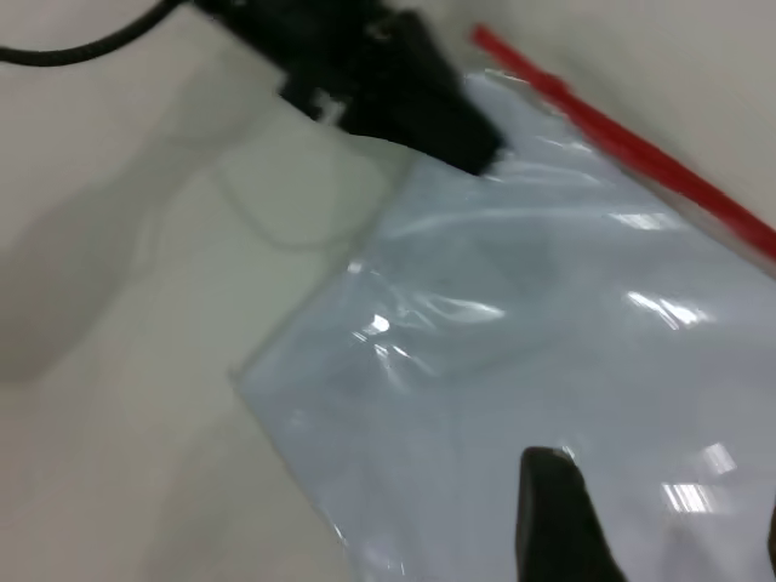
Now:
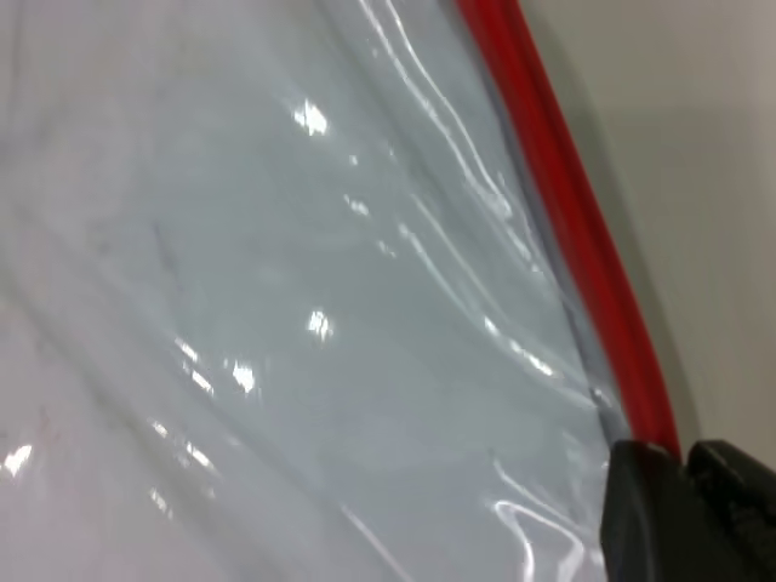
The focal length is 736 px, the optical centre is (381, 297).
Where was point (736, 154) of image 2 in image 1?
out of view
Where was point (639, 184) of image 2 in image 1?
out of view
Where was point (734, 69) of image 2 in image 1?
out of view
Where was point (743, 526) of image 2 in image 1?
on the gripper
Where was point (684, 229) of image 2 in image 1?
out of view
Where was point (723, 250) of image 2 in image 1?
out of view
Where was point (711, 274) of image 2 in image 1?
out of view
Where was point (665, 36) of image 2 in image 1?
out of view
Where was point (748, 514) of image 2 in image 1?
on the gripper
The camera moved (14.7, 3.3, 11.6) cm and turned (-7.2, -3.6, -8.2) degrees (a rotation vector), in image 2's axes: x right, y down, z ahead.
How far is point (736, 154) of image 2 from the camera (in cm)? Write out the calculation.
Match in image 1: out of view, so can't triangulate
Depth by eye ≈ 15.3 cm
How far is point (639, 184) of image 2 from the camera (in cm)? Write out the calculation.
Match in image 1: out of view, so can't triangulate
Depth by eye ≈ 15.9 cm
